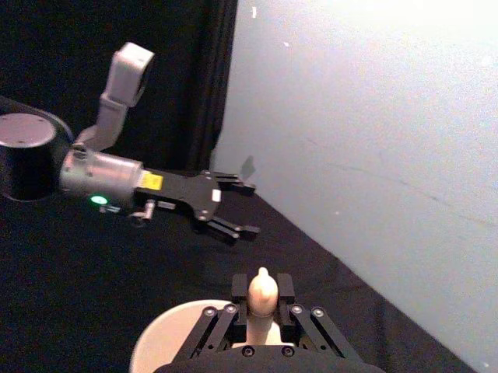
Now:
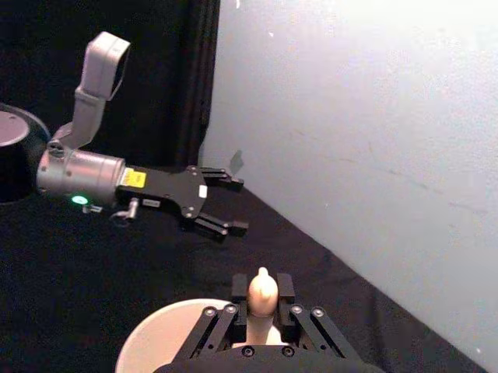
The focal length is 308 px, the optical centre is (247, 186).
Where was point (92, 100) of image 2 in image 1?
[115, 106]
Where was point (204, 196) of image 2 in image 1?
[217, 200]
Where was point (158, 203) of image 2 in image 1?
[173, 205]
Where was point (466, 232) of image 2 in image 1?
[474, 244]
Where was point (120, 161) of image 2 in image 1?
[139, 164]
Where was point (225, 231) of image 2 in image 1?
[236, 235]
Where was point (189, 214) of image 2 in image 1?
[202, 217]
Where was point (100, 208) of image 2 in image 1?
[118, 208]
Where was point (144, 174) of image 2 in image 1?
[161, 177]
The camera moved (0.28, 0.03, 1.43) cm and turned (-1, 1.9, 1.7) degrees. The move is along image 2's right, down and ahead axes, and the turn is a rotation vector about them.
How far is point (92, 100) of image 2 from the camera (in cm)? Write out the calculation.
Match in image 1: (115, 106)
Lens distortion: small
Without the rotation = (115, 106) rotated by (1, -1.9, -1.7) degrees = (100, 103)
Parallax in x = 100 - 92 = 8 px, too small to triangulate
Estimated depth: about 25.6 cm
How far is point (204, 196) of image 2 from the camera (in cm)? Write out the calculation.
Match in image 1: (217, 200)
Lens distortion: small
Without the rotation = (217, 200) rotated by (1, -1.9, -1.7) degrees = (207, 196)
Parallax in x = 207 - 204 = 3 px, too small to triangulate
Estimated depth: about 35.7 cm
